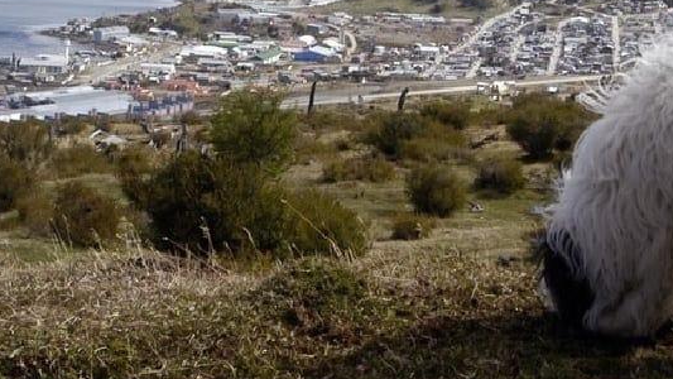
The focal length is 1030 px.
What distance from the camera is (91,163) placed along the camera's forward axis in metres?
19.2

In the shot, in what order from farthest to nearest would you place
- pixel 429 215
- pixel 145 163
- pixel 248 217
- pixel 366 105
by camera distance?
pixel 366 105 > pixel 145 163 > pixel 429 215 > pixel 248 217

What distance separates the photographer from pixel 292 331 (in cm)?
515

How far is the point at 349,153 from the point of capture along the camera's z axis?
19337mm

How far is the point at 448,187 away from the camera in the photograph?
13.8 meters

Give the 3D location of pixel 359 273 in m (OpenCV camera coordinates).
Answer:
(0.13, 0.47, 5.89)

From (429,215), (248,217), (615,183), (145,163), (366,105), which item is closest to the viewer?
(615,183)

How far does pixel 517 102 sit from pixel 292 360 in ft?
71.0

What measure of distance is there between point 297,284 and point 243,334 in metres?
0.62

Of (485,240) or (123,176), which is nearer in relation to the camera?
(485,240)

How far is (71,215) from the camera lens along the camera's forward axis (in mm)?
13218

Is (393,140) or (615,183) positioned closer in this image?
(615,183)

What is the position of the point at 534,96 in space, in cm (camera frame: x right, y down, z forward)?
(507, -240, 2650)

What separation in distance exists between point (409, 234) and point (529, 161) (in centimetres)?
565

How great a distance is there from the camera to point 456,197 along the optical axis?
1376 cm

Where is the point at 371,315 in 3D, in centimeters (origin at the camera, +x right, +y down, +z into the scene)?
(18, 64, 538)

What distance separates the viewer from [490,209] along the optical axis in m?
13.8

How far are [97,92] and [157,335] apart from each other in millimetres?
39449

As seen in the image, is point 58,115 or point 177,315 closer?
point 177,315

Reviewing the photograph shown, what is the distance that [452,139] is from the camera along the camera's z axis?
19.3m

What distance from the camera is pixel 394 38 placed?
234 ft

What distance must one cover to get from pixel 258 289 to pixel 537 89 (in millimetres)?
33211

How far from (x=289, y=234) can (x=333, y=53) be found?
50865 millimetres
